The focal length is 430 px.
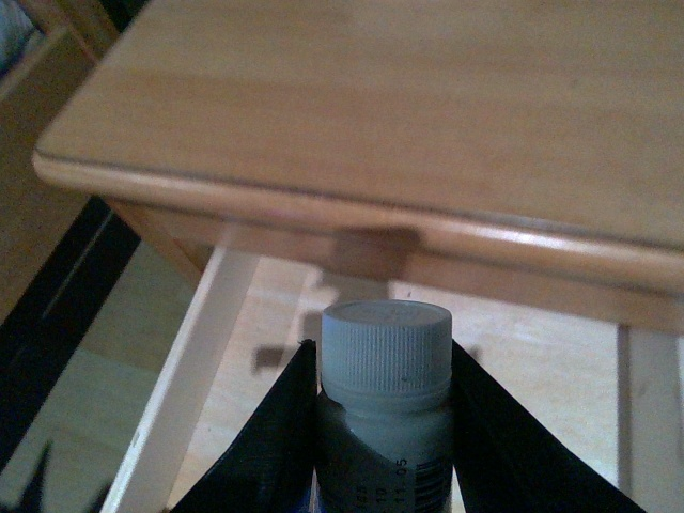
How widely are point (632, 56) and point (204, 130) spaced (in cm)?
21.7

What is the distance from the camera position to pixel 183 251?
0.339 metres

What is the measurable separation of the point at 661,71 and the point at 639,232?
0.094 metres

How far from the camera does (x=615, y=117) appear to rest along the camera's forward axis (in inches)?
7.50

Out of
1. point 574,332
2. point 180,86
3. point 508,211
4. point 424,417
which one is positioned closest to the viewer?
point 424,417

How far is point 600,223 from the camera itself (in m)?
0.168

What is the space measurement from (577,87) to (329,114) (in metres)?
0.120

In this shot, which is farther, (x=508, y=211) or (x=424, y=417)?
(x=508, y=211)

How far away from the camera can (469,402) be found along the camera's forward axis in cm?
7.8

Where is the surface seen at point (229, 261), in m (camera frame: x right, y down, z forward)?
(-0.089, 0.000, 0.334)

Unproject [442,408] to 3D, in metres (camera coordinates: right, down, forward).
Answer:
(0.019, 0.028, 0.080)

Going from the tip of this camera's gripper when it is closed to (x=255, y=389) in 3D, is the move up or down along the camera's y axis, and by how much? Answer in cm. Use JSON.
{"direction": "down", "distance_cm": 8.5}

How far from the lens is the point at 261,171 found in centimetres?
20.4

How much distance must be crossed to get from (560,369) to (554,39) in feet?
0.780

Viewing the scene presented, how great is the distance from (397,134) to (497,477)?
163 millimetres

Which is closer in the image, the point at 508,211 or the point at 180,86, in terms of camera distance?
the point at 508,211

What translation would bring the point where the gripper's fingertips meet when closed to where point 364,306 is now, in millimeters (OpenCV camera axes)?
(-3, -13, -9)

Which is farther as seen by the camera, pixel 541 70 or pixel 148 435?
pixel 148 435

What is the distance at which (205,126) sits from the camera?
222 mm

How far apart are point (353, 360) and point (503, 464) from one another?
30 millimetres

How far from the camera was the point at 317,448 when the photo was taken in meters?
0.083

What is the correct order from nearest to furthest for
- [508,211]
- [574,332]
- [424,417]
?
[424,417] < [508,211] < [574,332]

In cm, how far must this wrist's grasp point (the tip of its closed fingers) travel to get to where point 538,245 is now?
10.7

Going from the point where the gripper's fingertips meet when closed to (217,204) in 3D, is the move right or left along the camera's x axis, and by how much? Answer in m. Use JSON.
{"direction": "left", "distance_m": 0.071}

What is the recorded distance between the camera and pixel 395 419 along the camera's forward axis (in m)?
0.076

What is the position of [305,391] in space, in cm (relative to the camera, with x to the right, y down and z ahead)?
(-0.7, 2.4, 7.9)

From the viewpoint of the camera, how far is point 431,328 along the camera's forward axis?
0.255 ft
